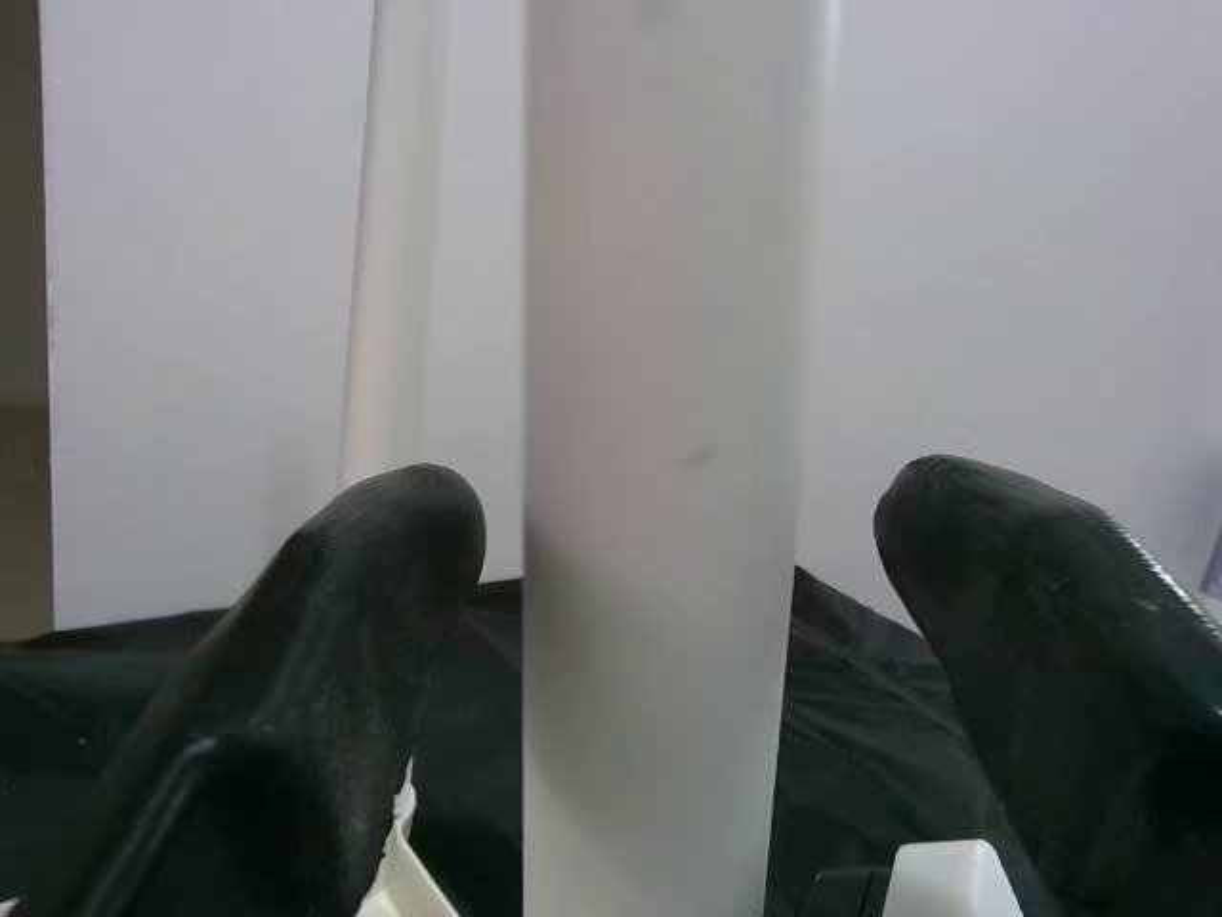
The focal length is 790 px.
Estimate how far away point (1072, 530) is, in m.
0.069
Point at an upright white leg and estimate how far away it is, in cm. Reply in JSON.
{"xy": [669, 383], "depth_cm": 8.5}
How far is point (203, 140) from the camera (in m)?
0.486
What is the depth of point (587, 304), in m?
0.087
